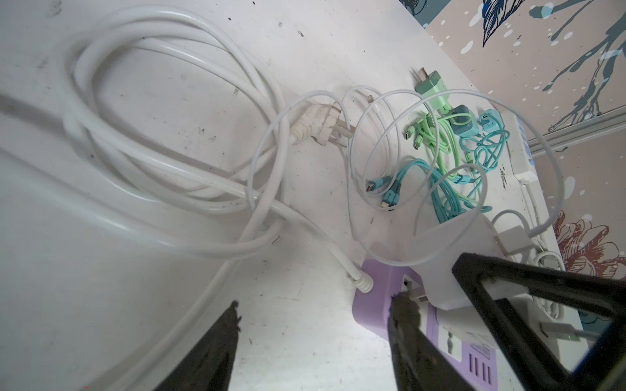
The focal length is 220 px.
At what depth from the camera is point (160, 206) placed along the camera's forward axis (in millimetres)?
121

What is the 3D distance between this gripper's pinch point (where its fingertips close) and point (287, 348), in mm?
64

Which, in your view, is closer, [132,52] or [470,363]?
[132,52]

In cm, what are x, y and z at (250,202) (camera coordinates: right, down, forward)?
(-3.7, 0.7, 13.4)

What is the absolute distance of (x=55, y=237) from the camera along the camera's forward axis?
0.319ft

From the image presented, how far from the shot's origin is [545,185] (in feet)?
2.220

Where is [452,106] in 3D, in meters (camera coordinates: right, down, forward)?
(0.265, -0.149, 0.414)

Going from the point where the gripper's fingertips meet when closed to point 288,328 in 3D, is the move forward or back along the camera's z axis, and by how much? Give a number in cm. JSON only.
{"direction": "forward", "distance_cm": 4.9}

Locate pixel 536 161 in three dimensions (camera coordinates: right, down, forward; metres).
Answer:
(0.734, -0.090, 0.714)

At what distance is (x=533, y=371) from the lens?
93mm

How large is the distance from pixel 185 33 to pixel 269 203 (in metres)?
0.133

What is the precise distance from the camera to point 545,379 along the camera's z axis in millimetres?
90

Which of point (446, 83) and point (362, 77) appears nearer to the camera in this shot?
point (362, 77)

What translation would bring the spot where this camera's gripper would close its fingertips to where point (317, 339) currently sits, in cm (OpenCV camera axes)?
(0.5, 4.5, 5.7)

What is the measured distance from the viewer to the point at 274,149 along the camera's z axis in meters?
0.168

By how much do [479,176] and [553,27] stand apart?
0.396 m

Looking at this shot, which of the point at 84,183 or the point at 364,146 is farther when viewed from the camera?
the point at 364,146

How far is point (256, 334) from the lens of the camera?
5.19 inches

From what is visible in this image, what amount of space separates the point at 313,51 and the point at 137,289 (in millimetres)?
237

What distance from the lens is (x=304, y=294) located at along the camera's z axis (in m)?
0.155

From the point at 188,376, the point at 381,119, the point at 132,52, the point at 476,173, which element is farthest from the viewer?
the point at 476,173

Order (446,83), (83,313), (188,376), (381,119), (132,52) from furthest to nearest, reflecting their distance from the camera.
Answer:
1. (446,83)
2. (381,119)
3. (132,52)
4. (83,313)
5. (188,376)

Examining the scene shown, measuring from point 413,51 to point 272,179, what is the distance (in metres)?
0.389

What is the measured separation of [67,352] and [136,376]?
1.11 inches

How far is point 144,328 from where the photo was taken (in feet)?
0.348

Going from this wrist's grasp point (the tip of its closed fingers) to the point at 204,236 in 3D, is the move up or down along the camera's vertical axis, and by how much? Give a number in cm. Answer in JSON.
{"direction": "up", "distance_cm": 2.6}

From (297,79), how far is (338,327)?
0.659 ft
